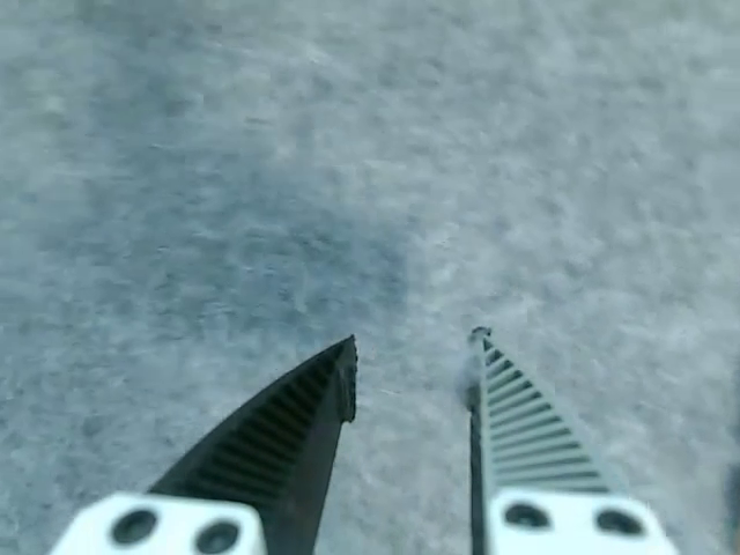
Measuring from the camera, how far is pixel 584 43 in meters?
0.16

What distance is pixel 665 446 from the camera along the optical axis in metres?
0.15

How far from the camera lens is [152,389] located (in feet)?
0.55

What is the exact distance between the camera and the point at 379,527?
15.6cm

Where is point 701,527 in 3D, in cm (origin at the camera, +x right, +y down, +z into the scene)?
(9.3, 7.1, 14.6)

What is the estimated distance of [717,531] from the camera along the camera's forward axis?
0.15 metres

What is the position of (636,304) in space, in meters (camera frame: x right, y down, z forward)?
(0.078, 0.008, 0.152)

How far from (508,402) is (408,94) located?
0.10m

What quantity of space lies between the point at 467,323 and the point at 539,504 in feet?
0.28

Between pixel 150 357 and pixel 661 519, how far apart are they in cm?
16.0

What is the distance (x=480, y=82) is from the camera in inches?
6.35

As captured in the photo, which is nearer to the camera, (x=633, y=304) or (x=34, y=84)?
(x=633, y=304)

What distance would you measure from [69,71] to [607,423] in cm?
20.6

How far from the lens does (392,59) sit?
16.5 centimetres

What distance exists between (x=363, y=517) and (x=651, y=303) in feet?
0.35

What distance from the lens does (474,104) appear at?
161 millimetres

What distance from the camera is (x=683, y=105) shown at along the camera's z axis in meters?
0.15

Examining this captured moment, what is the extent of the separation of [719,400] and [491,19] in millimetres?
131

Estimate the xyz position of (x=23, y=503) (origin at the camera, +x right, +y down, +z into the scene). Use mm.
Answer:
(-113, 74, 170)
